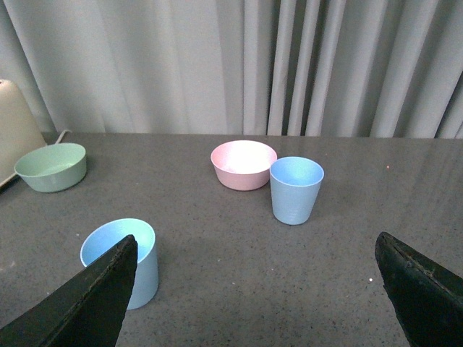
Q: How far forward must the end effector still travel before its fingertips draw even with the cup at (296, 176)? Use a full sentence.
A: To be level with the cup at (296, 176), the gripper must still advance 31.7 cm.
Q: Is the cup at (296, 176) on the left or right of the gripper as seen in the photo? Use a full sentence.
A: In this image, the cup at (296, 176) sits on the gripper's right.
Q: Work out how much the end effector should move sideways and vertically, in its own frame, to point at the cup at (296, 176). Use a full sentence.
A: In the tool frame, pointing the fingers straight at the cup at (296, 176) calls for a shift of 9.4 cm to the right and 15.7 cm down.
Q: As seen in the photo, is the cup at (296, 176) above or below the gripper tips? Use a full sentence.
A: In the photo, the cup at (296, 176) is above the gripper tips.
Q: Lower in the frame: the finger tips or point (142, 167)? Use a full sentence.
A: In the frame, the finger tips appear lower than point (142, 167).
